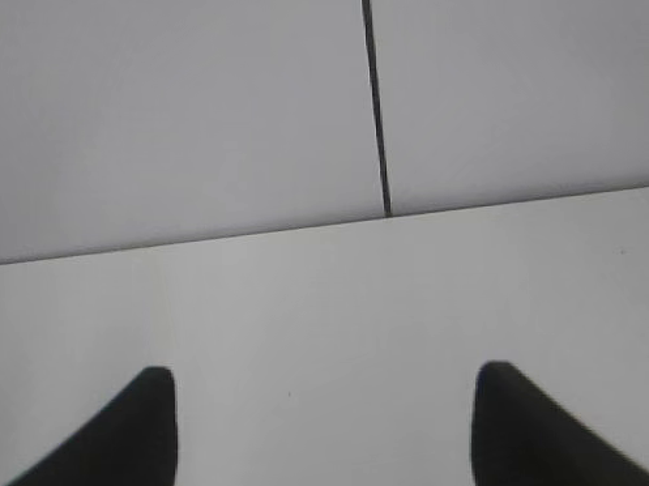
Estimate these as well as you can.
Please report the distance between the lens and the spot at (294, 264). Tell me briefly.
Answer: 0.394 meters, roughly.
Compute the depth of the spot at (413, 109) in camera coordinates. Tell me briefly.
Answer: Depth: 0.341 meters.
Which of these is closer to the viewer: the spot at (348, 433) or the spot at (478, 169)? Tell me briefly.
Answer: Looks like the spot at (348, 433).
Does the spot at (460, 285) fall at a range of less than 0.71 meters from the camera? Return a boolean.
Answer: true
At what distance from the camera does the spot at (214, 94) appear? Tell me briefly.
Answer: Roughly 0.326 meters.
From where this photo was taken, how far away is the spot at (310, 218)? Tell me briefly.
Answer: Roughly 0.412 meters.
